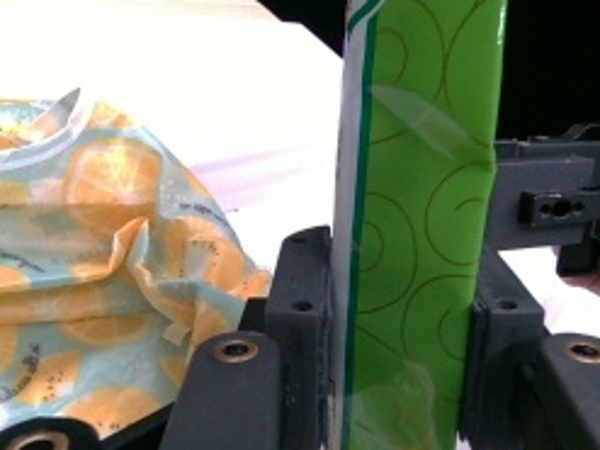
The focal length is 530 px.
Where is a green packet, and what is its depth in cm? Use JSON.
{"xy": [423, 23], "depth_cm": 7.1}
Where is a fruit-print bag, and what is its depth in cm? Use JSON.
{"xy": [42, 263], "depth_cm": 20.4}
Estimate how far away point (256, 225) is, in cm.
32.4
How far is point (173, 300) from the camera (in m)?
0.207
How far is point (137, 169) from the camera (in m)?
0.222
